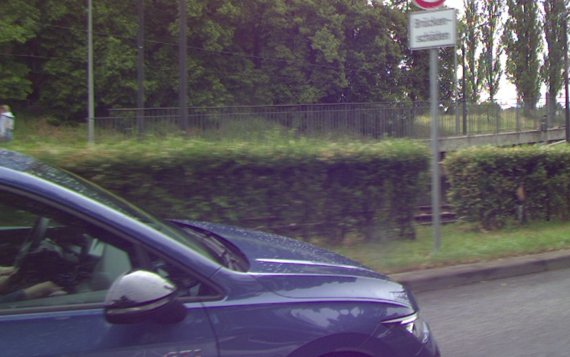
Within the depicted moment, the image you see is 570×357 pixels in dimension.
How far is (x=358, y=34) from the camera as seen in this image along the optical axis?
1725 inches

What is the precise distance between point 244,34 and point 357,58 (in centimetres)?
1418

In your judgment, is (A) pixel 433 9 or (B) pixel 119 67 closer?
(A) pixel 433 9

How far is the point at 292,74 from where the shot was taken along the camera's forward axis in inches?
1582

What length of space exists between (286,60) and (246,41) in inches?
423

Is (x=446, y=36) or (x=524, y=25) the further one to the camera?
(x=524, y=25)

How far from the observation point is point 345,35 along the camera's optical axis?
4318 centimetres

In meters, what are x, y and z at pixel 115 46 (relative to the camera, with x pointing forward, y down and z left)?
(33.26, -7.66, 10.09)

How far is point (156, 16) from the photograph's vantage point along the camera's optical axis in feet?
119

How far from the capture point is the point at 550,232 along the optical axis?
7173 mm

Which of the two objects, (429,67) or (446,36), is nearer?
(446,36)

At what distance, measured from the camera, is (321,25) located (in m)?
39.4

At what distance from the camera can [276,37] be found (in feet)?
135

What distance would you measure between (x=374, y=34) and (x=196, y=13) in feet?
48.1

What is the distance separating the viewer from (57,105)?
3299 cm

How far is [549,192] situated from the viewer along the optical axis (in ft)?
30.9

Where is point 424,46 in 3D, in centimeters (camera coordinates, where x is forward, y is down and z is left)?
(640, -155, -170)

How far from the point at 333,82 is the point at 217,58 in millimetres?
8911

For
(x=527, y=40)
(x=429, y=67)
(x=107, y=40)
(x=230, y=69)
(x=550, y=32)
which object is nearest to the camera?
(x=107, y=40)

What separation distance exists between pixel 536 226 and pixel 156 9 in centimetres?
3249

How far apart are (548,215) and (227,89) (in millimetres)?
30999

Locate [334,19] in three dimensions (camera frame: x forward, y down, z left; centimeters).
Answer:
(4060, -1168, -383)

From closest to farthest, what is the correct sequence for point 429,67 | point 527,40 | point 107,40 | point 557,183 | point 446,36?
point 446,36 < point 557,183 < point 107,40 < point 429,67 < point 527,40
